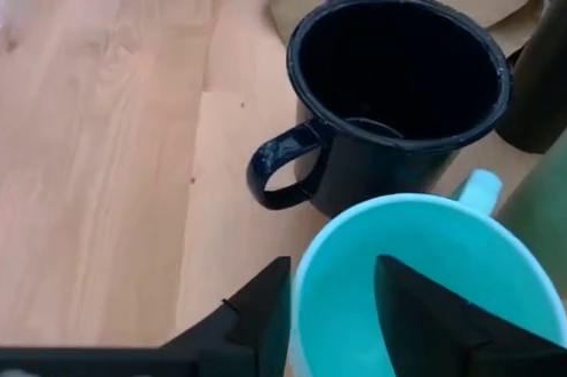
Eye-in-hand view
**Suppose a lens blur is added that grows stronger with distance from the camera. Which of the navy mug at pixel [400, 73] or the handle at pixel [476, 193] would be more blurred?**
the navy mug

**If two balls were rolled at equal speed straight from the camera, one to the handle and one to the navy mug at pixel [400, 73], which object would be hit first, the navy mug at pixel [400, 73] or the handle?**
the handle

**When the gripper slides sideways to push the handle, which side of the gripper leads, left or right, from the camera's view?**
right

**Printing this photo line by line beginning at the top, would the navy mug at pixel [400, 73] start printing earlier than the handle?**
yes

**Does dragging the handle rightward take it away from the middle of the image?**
yes

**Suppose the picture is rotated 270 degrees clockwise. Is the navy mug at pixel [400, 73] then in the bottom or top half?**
top

